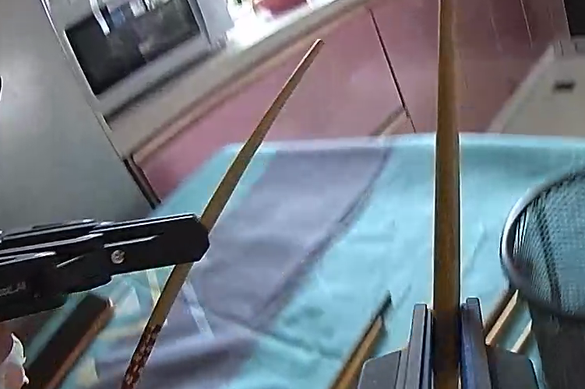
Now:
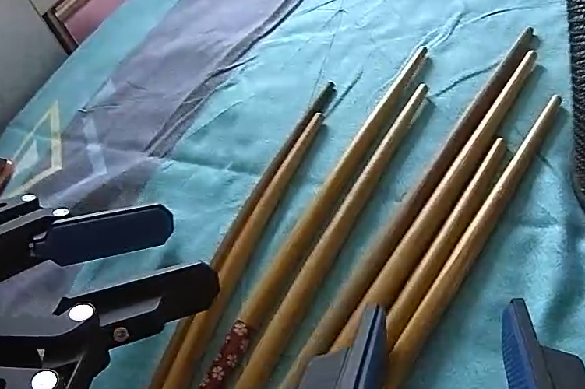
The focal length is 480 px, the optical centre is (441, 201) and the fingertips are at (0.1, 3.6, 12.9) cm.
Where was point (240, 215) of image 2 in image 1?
out of view
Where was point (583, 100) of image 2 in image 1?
[544, 332]
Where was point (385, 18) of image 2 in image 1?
[426, 236]
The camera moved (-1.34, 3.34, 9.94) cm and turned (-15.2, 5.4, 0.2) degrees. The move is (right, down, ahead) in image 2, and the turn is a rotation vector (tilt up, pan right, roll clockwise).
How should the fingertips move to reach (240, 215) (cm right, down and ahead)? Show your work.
Same point in image 1: out of view, so can't triangulate
Estimated depth ≈ 17.2 cm
Right of the camera ≈ -7.7 cm
Down from the camera ≈ 0.6 cm
From the fingertips = (right, down, depth) − fingertips = (-7.7, 0.6, 17.2) − (0.1, 3.6, 12.9) = (-7.8, -3.0, 4.3) cm
If I closed now, would that point be between the fingertips? no
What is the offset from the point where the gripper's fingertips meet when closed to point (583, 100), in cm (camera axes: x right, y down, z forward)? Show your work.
Same point in image 1: (544, 332)
Lens distortion: too large to triangulate
Estimated depth ≈ 11.8 cm
Right of the camera ≈ 3.7 cm
Down from the camera ≈ -2.6 cm
From the fingertips = (right, down, depth) − fingertips = (3.7, -2.6, 11.8) − (0.1, 3.6, 12.9) = (3.6, -6.2, -1.1) cm
If I closed now, would that point be between the fingertips? no
